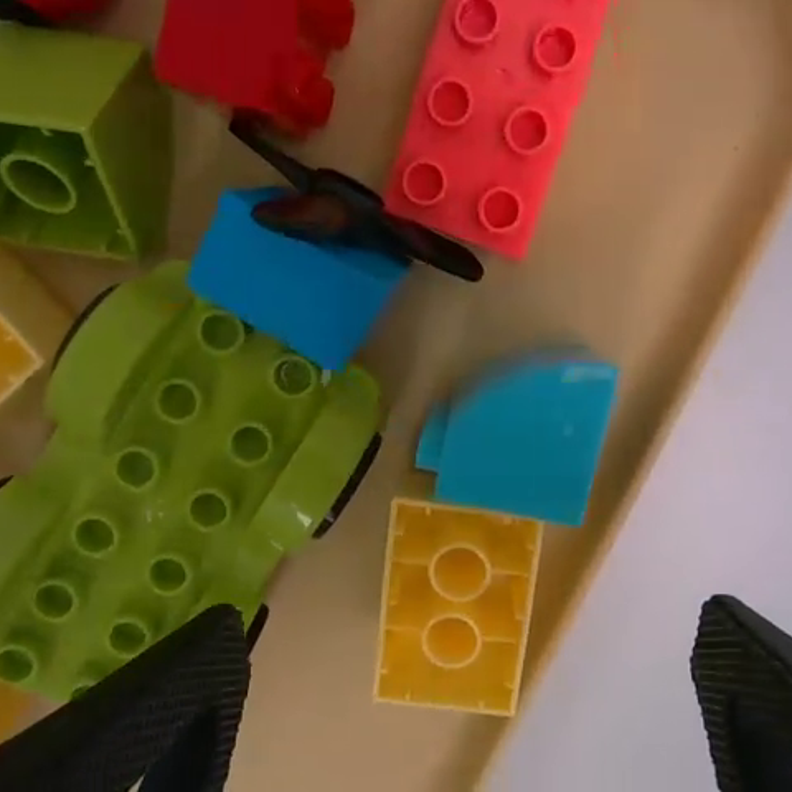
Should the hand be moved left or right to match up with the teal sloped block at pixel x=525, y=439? Right!
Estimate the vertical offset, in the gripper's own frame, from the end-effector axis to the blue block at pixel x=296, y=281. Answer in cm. The up/down move of the end effector in its own frame that lines it up with the blue block at pixel x=296, y=281 is 4.1 centimeters up.
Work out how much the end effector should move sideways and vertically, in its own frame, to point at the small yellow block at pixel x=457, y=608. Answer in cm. Move 0.3 centimeters to the left and 3.0 centimeters down.
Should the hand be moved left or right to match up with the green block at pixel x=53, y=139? Left!
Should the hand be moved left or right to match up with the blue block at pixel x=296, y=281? Left!
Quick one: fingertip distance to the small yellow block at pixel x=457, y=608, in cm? 4.7 centimeters in a straight line.
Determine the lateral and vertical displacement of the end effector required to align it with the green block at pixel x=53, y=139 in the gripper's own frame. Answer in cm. The alignment correction needed for the green block at pixel x=53, y=139 in the gripper's frame is 7.7 centimeters to the left and 6.4 centimeters up.
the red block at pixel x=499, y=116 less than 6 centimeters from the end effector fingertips Nope
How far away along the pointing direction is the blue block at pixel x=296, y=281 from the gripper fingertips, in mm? 43 millimeters from the fingertips.
